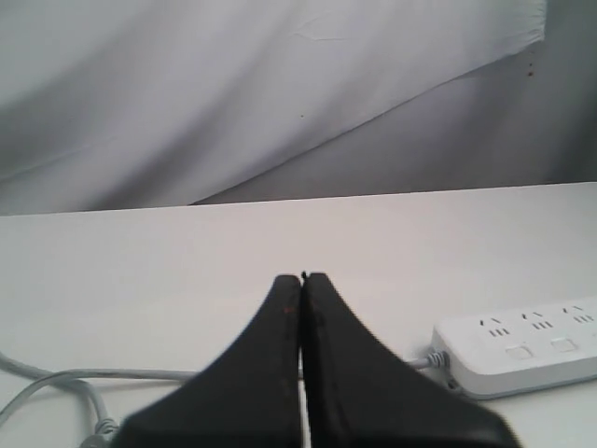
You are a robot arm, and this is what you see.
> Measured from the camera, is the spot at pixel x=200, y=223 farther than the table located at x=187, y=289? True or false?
True.
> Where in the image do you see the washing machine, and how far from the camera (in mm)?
No washing machine in view.
